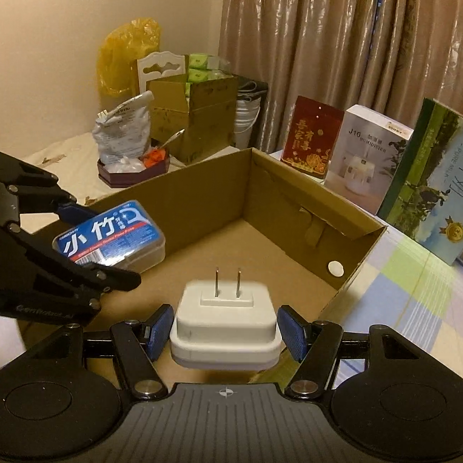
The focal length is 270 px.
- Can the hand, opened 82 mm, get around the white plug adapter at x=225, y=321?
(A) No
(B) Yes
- (B)
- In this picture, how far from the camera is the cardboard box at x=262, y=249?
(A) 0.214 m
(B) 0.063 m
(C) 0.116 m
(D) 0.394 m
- (D)
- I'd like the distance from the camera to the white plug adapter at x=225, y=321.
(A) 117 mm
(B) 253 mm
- (A)
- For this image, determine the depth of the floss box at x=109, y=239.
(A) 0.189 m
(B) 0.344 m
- (A)
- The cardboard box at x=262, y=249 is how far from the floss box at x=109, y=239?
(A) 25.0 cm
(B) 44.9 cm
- (A)
